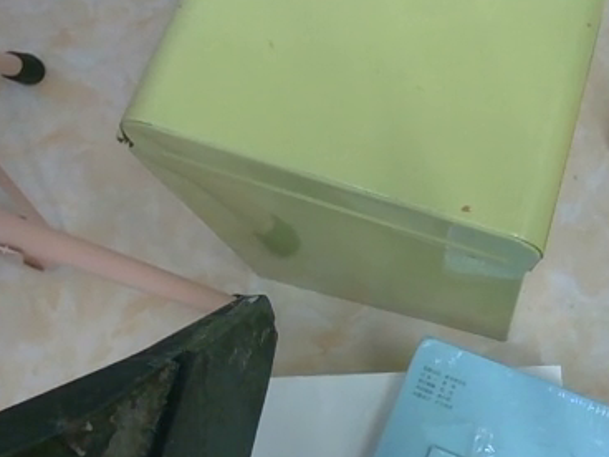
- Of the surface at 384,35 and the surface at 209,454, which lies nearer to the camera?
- the surface at 209,454
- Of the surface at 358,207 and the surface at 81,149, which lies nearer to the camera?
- the surface at 358,207
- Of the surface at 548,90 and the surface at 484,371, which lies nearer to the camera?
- the surface at 548,90
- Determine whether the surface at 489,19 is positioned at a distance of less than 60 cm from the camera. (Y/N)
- Y
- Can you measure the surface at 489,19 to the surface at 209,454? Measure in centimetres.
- 18.8 cm
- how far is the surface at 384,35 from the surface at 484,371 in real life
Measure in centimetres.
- 17.0 cm
